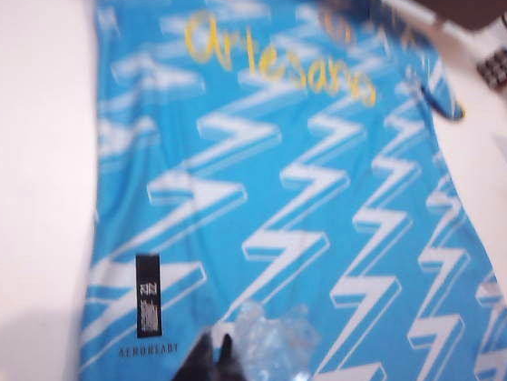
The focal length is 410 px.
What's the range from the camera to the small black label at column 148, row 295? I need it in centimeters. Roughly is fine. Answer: Around 27 cm.
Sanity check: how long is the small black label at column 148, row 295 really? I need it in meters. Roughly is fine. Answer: It measures roughly 0.05 m.
